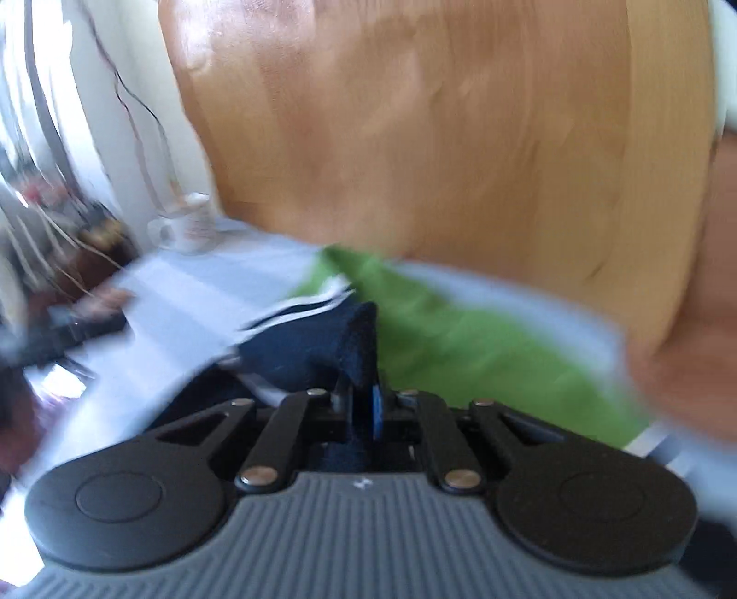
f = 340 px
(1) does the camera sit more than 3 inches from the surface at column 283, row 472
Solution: No
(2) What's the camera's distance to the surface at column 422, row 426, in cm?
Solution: Estimated at 8 centimeters.
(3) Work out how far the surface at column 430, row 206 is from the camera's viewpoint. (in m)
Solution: Its depth is about 0.33 meters.
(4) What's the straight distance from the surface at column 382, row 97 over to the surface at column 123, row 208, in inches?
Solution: Roughly 24 inches in a straight line.
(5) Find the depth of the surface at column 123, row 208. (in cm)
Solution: The depth is 58 centimeters.
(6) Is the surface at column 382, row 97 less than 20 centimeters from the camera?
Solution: No
